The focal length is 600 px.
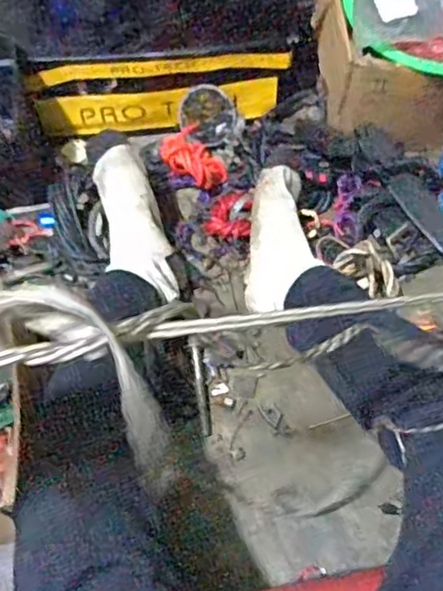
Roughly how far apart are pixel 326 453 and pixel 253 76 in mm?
600

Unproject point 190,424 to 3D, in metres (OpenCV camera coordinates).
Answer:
(-0.039, 0.179, 0.794)

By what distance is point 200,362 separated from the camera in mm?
834

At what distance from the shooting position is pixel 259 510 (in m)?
0.76

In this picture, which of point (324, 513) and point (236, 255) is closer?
point (324, 513)

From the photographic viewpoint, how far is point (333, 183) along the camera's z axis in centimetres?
94.9

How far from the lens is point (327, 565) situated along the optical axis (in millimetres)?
729

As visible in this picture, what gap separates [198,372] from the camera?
82.7 cm

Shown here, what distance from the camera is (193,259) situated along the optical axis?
926 mm

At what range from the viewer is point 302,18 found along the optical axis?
970mm

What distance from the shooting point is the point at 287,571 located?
2.377 feet

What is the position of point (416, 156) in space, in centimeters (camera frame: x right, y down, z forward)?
(28.3, -19.3, 87.2)

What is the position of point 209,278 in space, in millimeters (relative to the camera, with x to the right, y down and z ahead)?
(-14, -19, 917)

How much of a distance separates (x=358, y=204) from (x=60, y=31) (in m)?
0.49

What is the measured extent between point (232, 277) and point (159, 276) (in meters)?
0.14

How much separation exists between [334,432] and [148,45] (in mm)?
633

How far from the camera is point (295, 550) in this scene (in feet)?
2.42

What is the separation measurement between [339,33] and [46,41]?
0.41m

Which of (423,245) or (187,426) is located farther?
(423,245)

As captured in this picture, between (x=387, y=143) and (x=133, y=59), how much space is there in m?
0.40
